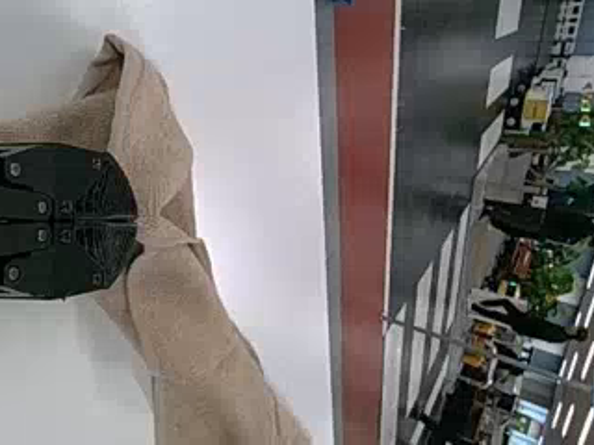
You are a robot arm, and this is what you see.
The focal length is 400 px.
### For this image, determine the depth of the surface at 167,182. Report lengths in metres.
0.347

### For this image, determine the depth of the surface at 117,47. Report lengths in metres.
0.285

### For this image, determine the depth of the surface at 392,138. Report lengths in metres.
3.024

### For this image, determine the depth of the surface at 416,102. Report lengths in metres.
3.367

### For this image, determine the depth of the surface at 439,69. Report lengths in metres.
3.720

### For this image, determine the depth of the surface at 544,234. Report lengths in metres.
5.900

